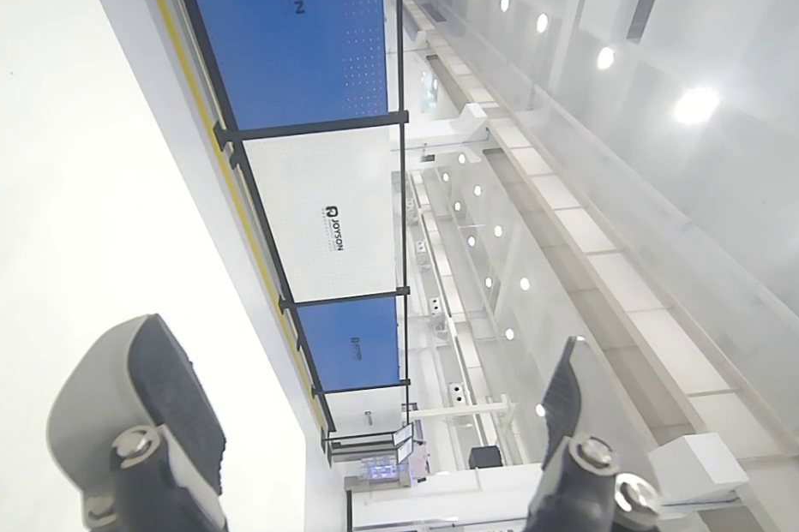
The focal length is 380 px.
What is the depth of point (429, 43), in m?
6.495
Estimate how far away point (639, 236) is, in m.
3.626
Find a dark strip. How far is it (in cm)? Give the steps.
Pixel: (400, 115)
Edge pixels: (225, 137), (408, 116)
Span in the image = √((408 - 225)² + (137 - 116)²) = 184 px
Actual span ≈ 82.7 cm
Depth = focal length · actual span / span in the image = 380 · 82.7 / 184 = 170.8 cm
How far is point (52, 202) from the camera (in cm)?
24.6
